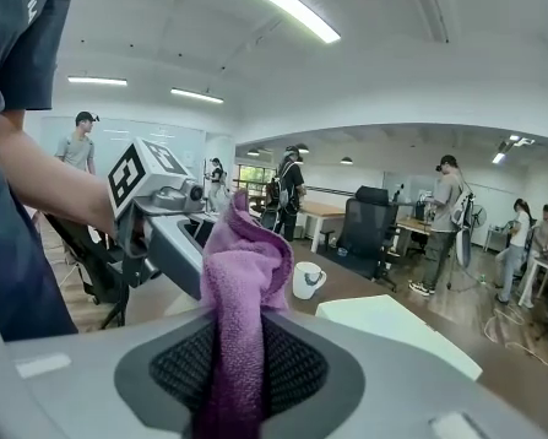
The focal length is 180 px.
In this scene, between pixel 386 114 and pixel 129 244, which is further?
pixel 386 114

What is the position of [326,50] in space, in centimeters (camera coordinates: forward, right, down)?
(283.4, 113.5, -322.4)

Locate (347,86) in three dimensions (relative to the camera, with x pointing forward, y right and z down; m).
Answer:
(2.836, 1.378, -2.337)

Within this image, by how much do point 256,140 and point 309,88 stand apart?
206.5 centimetres

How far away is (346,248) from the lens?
1985 mm

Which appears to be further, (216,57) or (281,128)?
(281,128)

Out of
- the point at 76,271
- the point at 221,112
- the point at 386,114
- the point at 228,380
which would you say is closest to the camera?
the point at 228,380

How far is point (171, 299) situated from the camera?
430 millimetres

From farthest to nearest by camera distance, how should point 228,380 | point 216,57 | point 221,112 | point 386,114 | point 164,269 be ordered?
1. point 221,112
2. point 216,57
3. point 386,114
4. point 164,269
5. point 228,380

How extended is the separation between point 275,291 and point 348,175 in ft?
17.235

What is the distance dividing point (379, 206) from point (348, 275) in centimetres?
140.6

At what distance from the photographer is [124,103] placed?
10.442 ft

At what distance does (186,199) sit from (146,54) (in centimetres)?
463.1

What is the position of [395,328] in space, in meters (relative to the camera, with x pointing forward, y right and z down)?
(0.353, 0.277, 0.238)

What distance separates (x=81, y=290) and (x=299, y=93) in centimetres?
487.0

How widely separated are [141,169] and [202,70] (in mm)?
4953

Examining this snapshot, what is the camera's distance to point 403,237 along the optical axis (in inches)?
126.16

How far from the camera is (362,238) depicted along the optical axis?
190.6 cm

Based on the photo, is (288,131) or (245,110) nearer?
(288,131)

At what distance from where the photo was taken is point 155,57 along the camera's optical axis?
2.555 m

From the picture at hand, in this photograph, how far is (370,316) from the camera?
1.280 feet

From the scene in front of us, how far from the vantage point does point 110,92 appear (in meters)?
2.841

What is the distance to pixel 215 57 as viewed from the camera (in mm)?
3023
